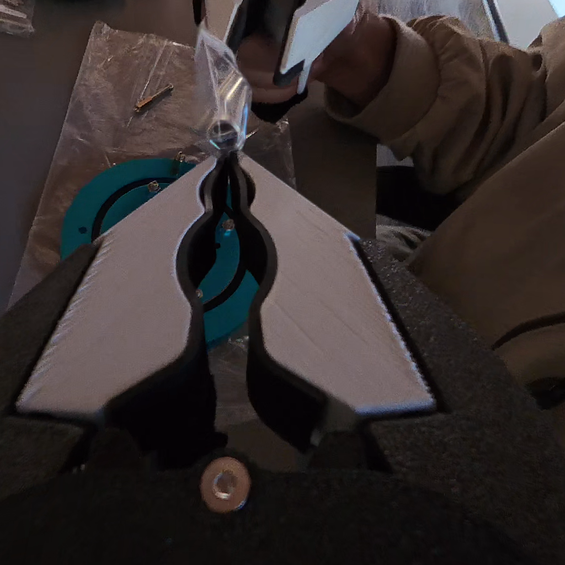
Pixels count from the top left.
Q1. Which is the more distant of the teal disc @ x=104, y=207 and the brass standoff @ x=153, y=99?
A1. The brass standoff.

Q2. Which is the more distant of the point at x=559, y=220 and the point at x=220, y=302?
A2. The point at x=559, y=220.

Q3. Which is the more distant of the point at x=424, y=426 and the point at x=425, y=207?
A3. The point at x=425, y=207.

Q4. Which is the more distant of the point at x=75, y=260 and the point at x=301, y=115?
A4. The point at x=301, y=115.

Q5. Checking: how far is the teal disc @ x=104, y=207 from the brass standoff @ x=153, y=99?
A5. 12.4 centimetres.

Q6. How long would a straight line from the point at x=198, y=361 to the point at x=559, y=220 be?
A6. 33.1 centimetres.

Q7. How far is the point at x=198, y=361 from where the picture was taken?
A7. 7.5 centimetres.

